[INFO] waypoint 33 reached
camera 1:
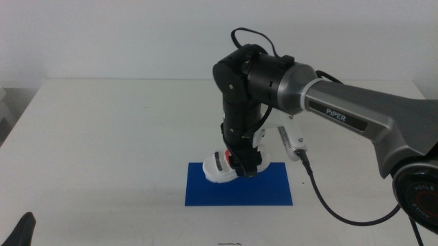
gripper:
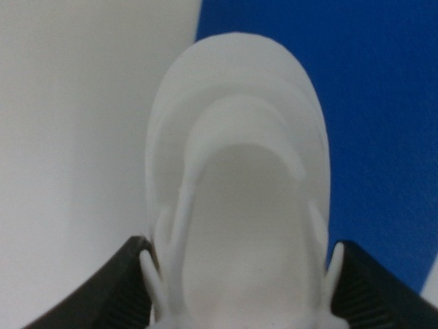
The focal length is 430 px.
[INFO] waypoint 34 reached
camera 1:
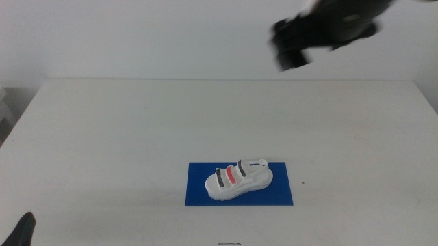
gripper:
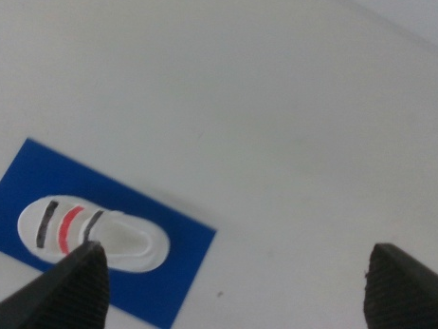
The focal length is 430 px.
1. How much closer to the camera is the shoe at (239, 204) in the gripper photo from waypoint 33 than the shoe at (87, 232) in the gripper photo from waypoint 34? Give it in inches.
9.7 inches
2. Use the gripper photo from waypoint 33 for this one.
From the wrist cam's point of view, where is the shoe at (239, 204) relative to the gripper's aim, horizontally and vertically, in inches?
right: 0.0 inches, then up: 0.5 inches
